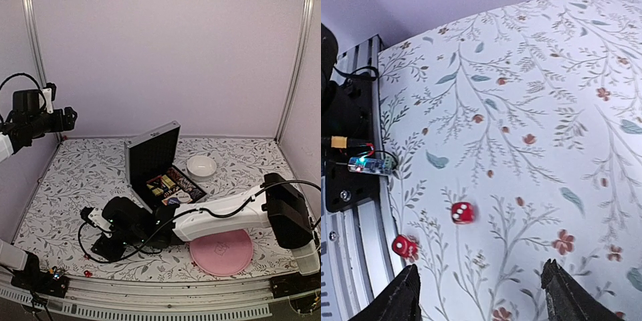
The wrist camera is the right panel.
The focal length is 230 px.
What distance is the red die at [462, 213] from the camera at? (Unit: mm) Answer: The depth is 176 millimetres.
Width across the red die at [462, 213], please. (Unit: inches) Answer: Around 0.8 inches across.
